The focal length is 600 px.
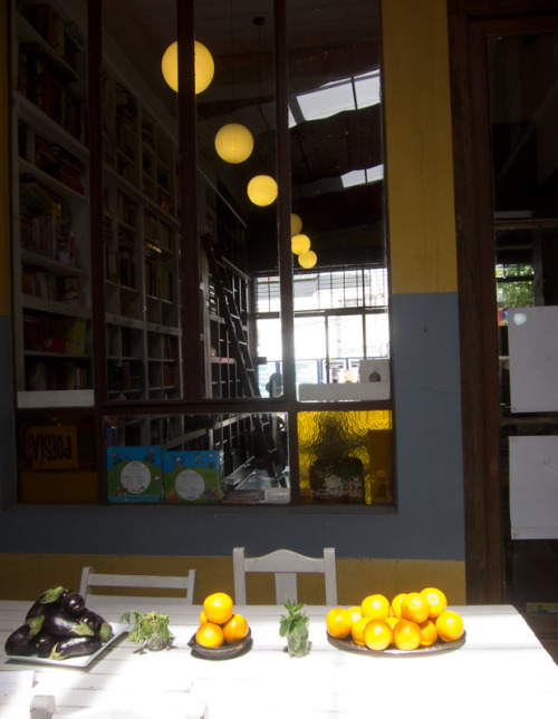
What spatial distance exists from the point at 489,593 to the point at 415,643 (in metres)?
1.33

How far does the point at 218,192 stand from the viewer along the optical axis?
11.3ft

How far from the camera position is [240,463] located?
3023mm

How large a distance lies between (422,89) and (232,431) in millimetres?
1888

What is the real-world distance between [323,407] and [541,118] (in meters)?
1.74

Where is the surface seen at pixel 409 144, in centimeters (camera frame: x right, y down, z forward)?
(61, -101, 284)

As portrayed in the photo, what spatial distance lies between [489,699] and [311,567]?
2.93 feet

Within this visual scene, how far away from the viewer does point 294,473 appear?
9.78ft

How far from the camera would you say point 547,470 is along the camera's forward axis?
112 inches

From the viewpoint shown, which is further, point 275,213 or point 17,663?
point 275,213

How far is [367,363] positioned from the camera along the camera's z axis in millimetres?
2945

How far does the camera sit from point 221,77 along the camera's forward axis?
3.29m

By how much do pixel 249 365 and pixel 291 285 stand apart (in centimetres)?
45

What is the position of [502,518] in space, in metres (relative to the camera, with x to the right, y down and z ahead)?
(1.06, 0.76, 2.86)

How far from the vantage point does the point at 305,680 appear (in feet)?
5.28

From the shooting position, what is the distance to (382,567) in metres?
2.79

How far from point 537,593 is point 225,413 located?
1.72 m

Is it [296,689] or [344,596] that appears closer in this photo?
[296,689]

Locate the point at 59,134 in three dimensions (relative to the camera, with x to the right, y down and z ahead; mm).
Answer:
(-1442, -1482, 3967)

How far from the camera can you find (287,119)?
10.00 ft

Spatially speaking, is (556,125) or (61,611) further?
(556,125)
